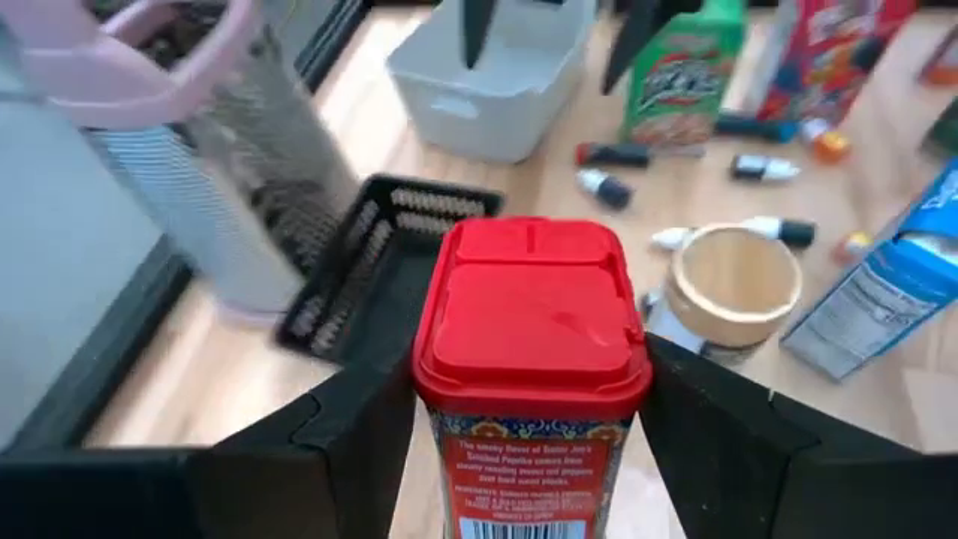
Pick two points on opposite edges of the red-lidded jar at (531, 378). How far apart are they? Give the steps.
Actual span ~ 4.3 cm
Edge pixels: (415, 378), (650, 378)
Apparent span = 650 - 415 = 235 px
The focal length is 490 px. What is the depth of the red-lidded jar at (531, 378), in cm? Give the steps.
Distance from the camera = focal length * actual span / apparent span = 490 * 4.3 / 235 = 9.0 cm
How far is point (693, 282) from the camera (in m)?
0.246
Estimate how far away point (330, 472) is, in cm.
6.0
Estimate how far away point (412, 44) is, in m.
0.445
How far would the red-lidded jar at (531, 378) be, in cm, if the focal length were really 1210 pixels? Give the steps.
Distance from the camera = focal length * actual span / apparent span = 1210 * 4.3 / 235 = 22.1 cm
